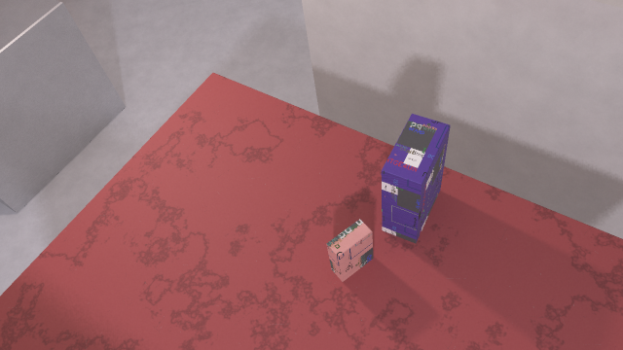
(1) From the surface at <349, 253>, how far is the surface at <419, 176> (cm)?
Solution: 13.2 cm
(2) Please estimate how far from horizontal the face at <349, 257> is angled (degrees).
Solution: 90°
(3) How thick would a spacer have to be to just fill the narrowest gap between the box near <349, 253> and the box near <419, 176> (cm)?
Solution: 3.7 cm
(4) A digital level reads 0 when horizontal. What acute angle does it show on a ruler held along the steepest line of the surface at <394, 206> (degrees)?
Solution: 90°
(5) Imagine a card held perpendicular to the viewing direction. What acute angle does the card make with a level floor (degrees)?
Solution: 35°
